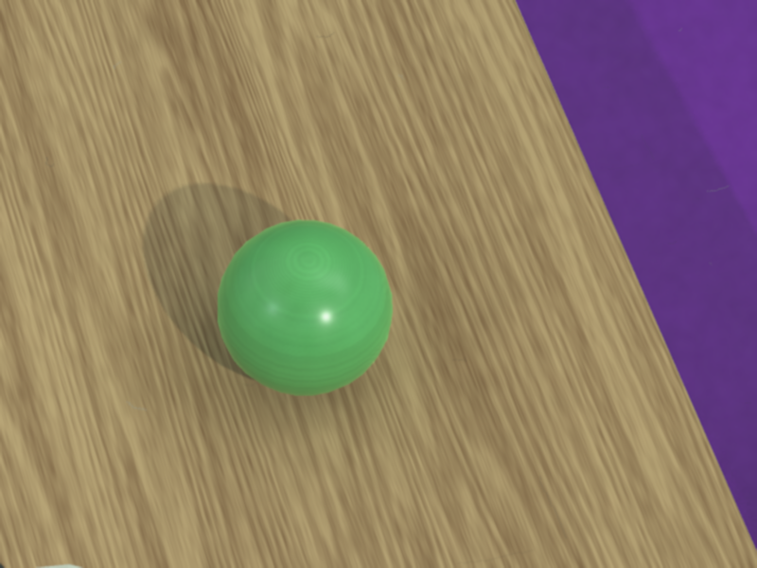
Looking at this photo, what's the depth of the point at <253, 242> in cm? 87.9
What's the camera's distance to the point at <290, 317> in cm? 86.1
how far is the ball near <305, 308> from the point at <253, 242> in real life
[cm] 3.3
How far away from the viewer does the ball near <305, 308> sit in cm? 86.0
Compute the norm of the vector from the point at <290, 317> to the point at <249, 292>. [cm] 1.7
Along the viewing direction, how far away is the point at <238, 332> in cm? 87.1
